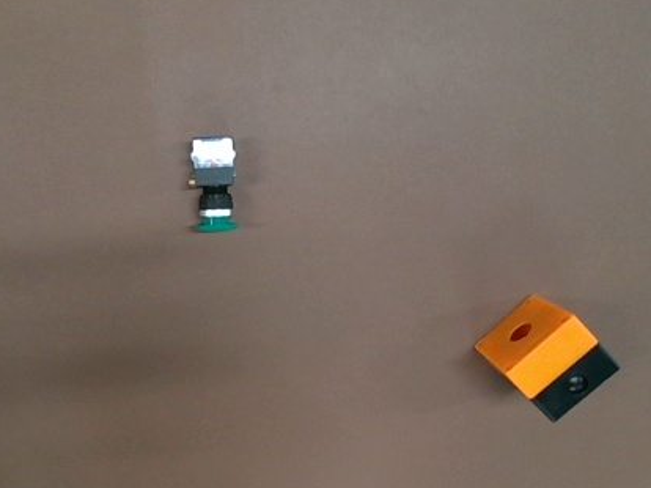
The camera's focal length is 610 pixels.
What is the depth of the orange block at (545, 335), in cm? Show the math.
Physical size ≈ 7.3 cm
Edges: (503, 373), (571, 312)
Apparent size = sqrt((571 - 503)^2 + (373 - 312)^2) = 91 px
Depth = focal length * physical size / apparent size = 610 * 7.3 / 91 = 48.9 cm
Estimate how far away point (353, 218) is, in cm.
54.1
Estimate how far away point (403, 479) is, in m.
0.62
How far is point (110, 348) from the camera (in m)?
0.58
